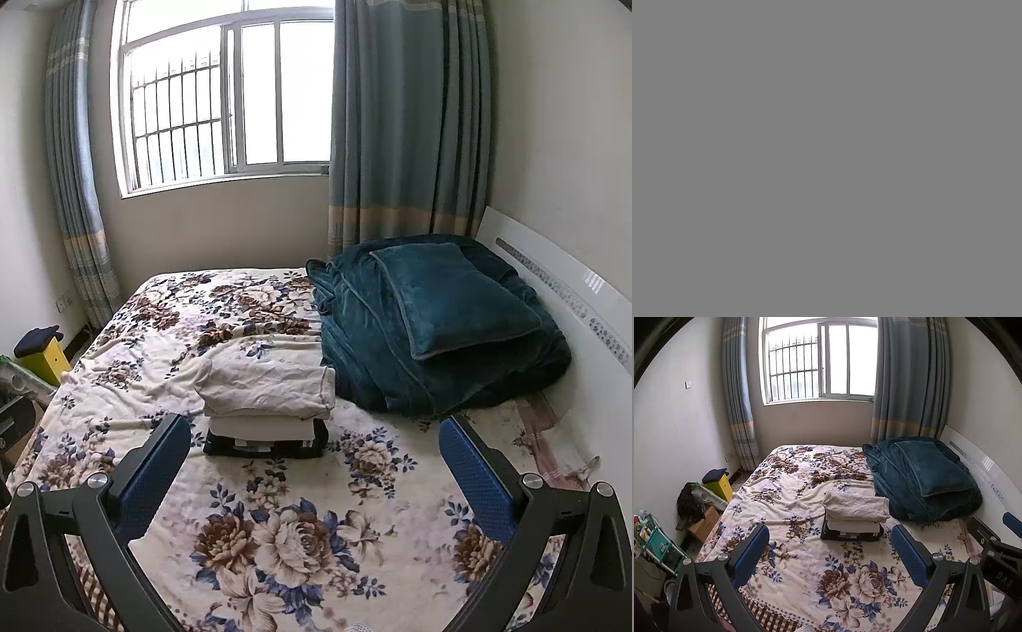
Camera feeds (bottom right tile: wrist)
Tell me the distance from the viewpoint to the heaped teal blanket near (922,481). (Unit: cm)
78.4 centimetres

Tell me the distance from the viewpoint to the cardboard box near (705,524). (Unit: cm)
112.3 centimetres

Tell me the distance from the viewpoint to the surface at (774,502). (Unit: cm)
96.7 centimetres

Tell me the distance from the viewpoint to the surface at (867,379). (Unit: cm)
143.6 centimetres

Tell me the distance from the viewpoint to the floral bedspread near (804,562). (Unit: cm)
64.7 centimetres

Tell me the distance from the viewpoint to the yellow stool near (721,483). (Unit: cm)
143.7 centimetres

